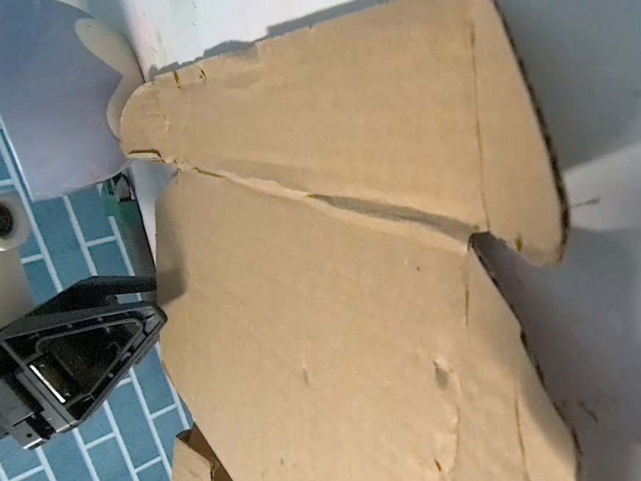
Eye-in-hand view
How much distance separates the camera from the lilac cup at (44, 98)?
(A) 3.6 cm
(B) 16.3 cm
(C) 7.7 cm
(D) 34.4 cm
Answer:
D
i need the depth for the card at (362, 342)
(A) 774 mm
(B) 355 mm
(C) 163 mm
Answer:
C
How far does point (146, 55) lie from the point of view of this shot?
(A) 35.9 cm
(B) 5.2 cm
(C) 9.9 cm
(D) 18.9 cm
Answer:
A
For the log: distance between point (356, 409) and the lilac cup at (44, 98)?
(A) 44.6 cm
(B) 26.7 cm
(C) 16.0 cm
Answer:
B
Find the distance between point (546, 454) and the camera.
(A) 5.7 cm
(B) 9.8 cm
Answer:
B
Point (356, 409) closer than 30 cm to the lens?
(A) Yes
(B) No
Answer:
A
